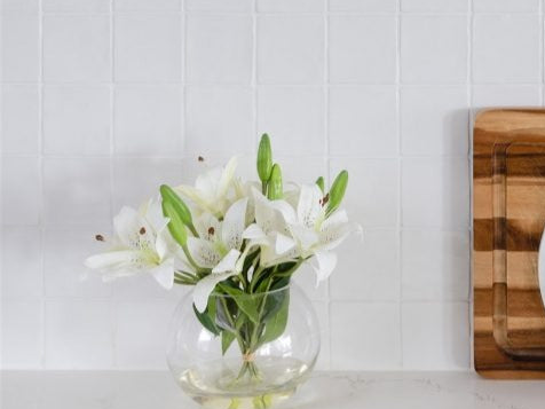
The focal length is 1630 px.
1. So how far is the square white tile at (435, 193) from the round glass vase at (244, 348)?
Around 37 cm.
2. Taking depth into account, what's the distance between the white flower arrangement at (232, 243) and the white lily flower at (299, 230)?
The distance is about 9 cm.
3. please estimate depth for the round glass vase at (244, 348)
Approximately 211 cm.
